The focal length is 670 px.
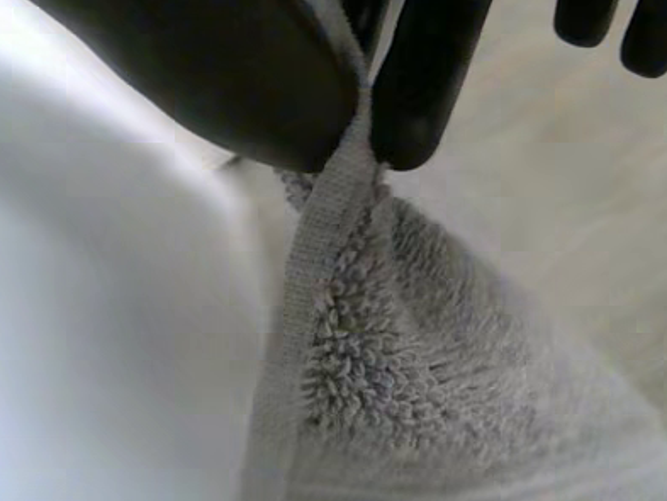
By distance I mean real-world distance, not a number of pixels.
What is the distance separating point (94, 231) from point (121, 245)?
0.100 ft

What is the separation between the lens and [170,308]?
24.66 inches

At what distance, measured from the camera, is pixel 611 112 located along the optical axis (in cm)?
69.9

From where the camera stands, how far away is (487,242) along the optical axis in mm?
718

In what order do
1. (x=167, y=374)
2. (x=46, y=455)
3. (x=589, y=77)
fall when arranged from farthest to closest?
(x=589, y=77), (x=167, y=374), (x=46, y=455)

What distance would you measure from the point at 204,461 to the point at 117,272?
176mm

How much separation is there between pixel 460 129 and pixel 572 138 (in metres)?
0.15

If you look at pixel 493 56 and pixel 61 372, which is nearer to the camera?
pixel 61 372

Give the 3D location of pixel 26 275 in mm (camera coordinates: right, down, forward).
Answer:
(-219, 18, 496)

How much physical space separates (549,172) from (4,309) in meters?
0.53

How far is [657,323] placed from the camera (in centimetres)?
58.1

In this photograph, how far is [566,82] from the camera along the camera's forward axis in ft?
2.46

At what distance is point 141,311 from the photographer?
0.59 meters

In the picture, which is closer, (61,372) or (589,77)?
(61,372)

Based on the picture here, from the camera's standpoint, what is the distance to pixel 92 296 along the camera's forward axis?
545mm

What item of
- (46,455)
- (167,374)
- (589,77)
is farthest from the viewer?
(589,77)

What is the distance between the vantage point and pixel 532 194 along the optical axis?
0.71 meters

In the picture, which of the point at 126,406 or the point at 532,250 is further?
the point at 532,250

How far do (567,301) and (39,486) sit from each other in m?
0.47

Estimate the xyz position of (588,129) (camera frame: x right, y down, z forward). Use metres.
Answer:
(0.278, -0.132, 0.706)

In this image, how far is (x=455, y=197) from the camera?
77.0cm

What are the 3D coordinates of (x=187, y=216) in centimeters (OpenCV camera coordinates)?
(-16.4, -3.9, 77.5)

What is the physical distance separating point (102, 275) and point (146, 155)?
0.25 meters
